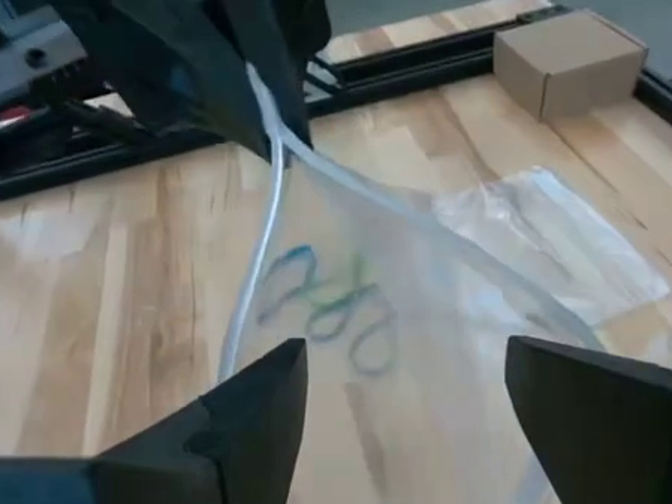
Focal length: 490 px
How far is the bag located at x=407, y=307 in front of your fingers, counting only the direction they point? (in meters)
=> Around 0.230 m to go.
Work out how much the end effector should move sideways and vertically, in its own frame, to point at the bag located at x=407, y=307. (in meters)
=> Shift 0.023 m to the right and 0.094 m down.
